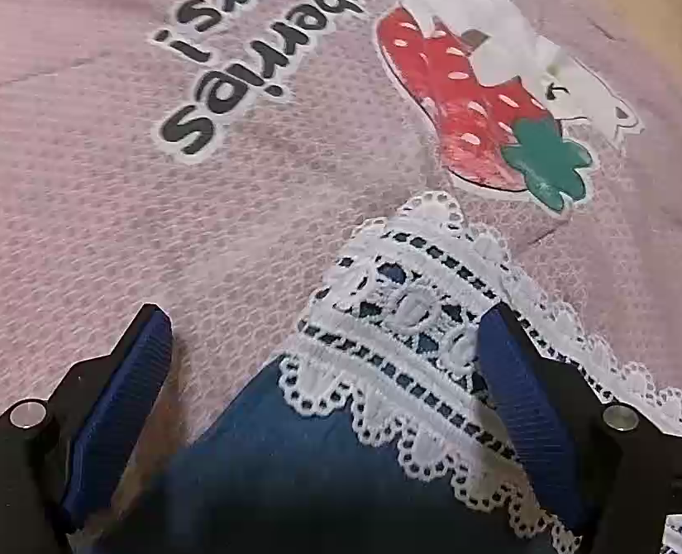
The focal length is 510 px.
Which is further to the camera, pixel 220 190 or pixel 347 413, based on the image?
pixel 220 190

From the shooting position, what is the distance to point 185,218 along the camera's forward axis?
0.142 meters

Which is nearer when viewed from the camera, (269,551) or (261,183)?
(269,551)

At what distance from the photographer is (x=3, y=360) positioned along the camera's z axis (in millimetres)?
111

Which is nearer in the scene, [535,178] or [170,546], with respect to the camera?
[170,546]

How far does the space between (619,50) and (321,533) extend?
31.7cm

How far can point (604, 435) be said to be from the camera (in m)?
0.073

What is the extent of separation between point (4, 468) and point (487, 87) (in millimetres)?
209

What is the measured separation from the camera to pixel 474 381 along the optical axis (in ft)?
0.426

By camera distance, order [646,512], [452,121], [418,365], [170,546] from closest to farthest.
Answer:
[646,512] → [170,546] → [418,365] → [452,121]

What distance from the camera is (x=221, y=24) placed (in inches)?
6.64

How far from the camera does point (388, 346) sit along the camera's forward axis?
0.416ft

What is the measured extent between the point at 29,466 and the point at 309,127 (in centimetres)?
13.4

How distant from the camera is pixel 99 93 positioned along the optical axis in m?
0.145

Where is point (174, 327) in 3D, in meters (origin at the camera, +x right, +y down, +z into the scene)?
(-0.044, 0.014, 0.130)

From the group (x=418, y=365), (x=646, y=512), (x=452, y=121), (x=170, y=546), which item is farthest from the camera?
(x=452, y=121)

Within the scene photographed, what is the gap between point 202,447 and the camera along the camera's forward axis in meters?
0.114

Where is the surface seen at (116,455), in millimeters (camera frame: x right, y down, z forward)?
(-39, 33, 81)

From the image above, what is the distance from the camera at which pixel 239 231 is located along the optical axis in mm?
145

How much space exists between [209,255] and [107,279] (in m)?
0.030

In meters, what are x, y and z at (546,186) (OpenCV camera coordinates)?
(0.079, -0.032, 0.181)

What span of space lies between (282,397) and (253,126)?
0.287ft

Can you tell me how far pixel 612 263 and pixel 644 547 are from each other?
0.149 meters
